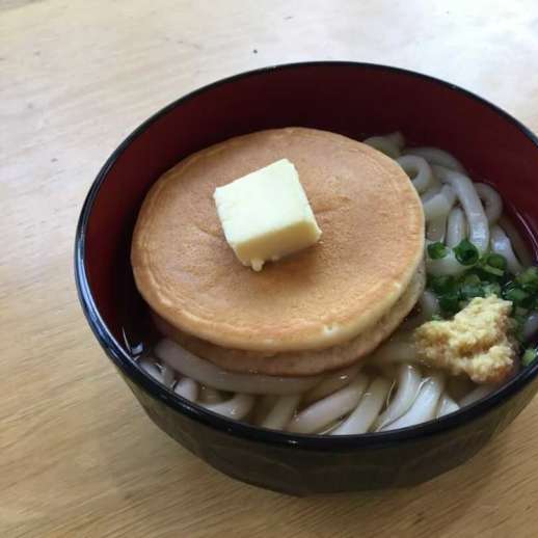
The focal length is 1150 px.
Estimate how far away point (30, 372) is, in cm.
41.5
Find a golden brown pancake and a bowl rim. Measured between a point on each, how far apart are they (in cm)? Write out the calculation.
Golden brown pancake: pixel (298, 279), depth: about 37.7 cm
Bowl rim: pixel (315, 438), depth: about 32.5 cm
Offset in the image plane: about 4.5 cm
Depth offset = 37.7 - 32.5 = 5.2 cm
Distance = sqrt(offset in the image plane^2 + depth offset^2) = sqrt(4.5^2 + 5.2^2) = 6.9 cm
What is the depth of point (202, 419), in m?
0.330
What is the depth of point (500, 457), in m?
0.395
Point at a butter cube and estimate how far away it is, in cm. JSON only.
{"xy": [266, 215], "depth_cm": 36.9}
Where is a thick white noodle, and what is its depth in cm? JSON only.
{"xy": [227, 378], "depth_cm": 38.0}
